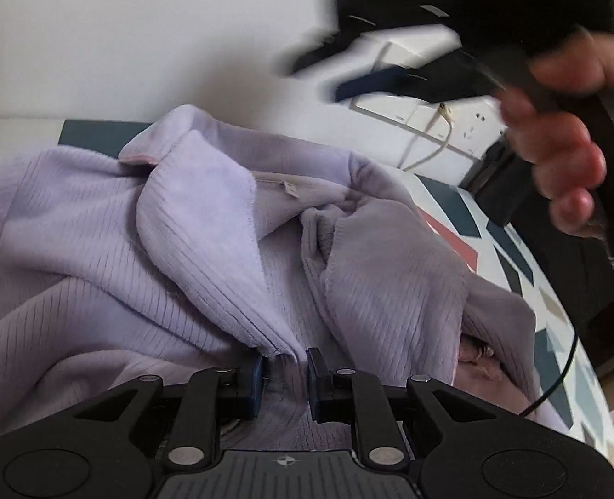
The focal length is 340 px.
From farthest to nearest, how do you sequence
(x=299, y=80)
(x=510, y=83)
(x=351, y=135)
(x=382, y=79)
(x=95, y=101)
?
(x=351, y=135) > (x=299, y=80) > (x=95, y=101) > (x=382, y=79) > (x=510, y=83)

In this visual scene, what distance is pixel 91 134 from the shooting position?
0.24 metres

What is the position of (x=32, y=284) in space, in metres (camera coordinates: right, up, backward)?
(-0.121, -0.013, -0.116)

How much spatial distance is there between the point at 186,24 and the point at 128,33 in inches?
1.93

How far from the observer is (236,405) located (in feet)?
0.29

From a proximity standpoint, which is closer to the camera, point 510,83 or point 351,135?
point 510,83

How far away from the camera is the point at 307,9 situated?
0.26 metres

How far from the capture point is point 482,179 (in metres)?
0.50

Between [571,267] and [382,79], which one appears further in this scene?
[571,267]

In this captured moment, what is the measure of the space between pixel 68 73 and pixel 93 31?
0.04 m

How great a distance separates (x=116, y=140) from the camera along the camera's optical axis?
0.828 feet

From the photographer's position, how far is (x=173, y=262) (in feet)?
0.43

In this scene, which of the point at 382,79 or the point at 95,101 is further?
the point at 95,101

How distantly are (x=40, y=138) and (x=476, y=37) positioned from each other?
0.32m

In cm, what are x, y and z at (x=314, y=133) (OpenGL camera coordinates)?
(0.9, 13.2, -37.4)

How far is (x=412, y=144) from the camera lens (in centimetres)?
44.3

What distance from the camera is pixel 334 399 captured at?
9.4 cm

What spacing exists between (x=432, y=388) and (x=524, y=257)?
533 millimetres

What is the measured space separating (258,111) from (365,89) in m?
0.17

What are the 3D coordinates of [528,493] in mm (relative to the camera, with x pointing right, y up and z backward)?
(41, -42, -40)

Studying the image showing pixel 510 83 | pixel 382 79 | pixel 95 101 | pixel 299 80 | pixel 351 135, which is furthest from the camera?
pixel 351 135

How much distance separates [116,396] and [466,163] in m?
0.56

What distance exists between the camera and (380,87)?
0.19m
